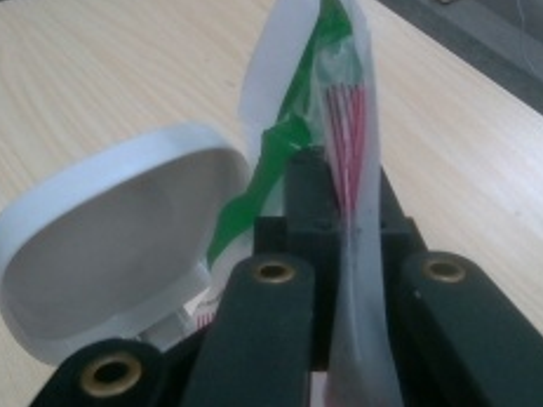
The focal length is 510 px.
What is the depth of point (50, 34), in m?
0.415
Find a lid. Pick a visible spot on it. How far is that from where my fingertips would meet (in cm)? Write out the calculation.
Where the fingertips would meet: pixel (319, 183), depth ≈ 11.2 cm
Lid: pixel (95, 248), depth ≈ 13.2 cm
Forward = object depth - fingertip depth = 13.2 - 11.2 = 2.0 cm
Right of the fingertips ≈ -5.6 cm
Down from the fingertips ≈ 1.8 cm
Straight-line distance = √(forward² + right² + down²) = √(2.0² + (-5.6)² + 1.8²) = 6.2 cm
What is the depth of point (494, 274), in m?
0.331
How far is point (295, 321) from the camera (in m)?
0.062
